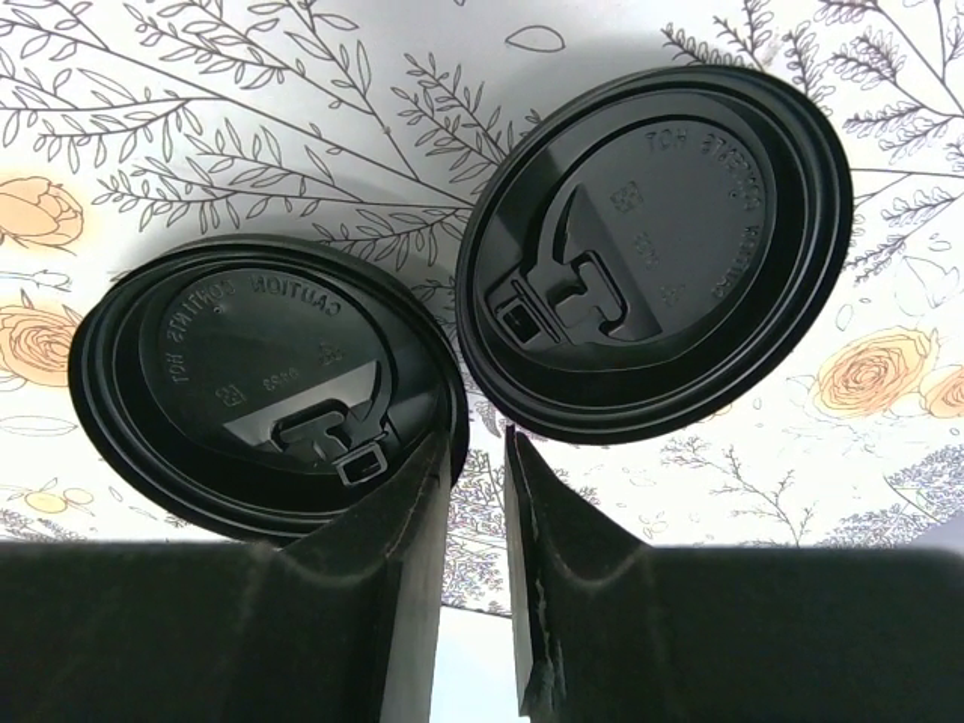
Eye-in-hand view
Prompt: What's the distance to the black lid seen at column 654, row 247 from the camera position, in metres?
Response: Around 0.142 m

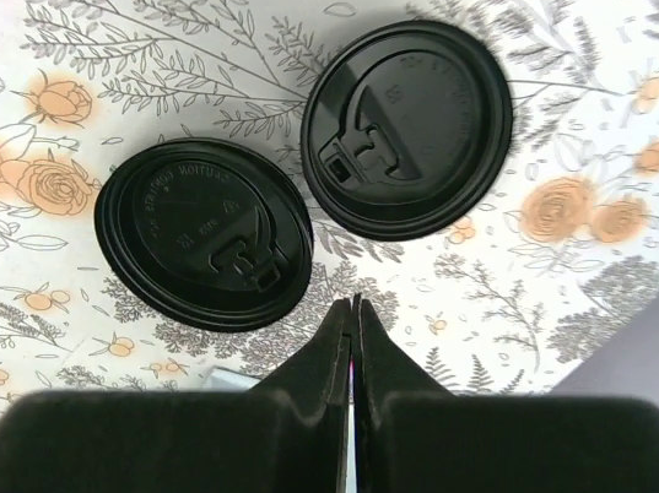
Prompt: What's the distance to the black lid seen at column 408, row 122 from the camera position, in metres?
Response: Around 0.207 m

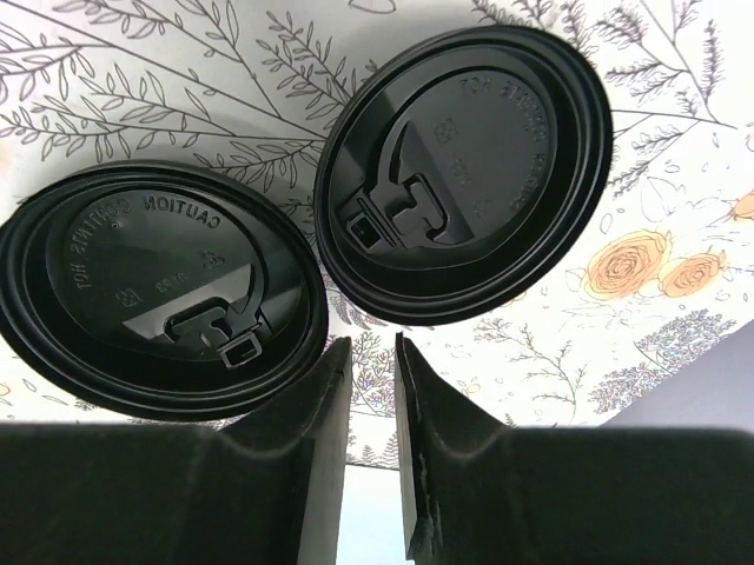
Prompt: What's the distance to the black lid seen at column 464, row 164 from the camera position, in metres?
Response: Around 0.142 m

